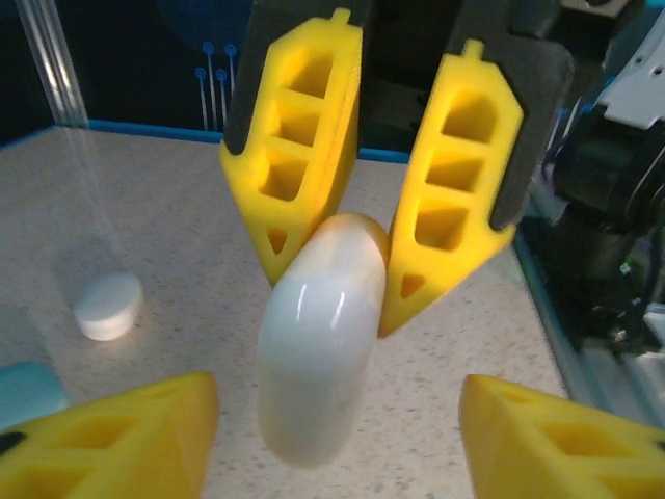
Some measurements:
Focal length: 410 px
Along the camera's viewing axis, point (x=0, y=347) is twenty-nine centimetres out.
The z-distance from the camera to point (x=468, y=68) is eight centimetres.
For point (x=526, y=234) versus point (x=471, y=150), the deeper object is point (x=526, y=234).
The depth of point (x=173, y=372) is twenty-eight centimetres.
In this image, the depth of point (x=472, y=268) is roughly nine centimetres.
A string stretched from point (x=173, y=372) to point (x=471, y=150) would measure twenty-six centimetres.
